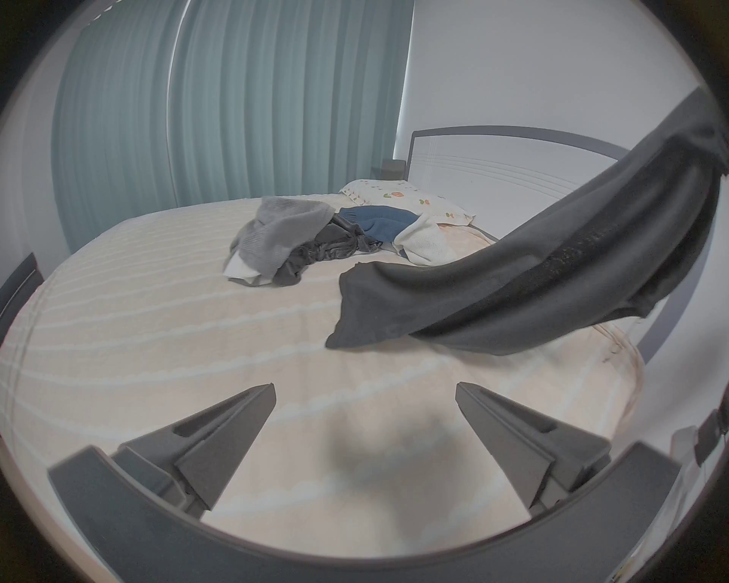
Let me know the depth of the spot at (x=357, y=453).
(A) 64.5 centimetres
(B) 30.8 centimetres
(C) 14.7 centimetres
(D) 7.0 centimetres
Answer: (C)
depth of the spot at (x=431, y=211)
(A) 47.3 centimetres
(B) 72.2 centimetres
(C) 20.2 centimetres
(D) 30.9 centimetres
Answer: (B)
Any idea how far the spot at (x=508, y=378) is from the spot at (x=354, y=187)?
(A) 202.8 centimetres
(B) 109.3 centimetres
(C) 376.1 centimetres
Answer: (B)
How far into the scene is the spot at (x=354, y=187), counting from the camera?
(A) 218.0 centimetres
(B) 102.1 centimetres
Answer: (B)
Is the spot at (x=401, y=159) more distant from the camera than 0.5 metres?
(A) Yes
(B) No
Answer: (A)
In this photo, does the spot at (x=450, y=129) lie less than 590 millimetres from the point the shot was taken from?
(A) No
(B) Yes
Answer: (A)
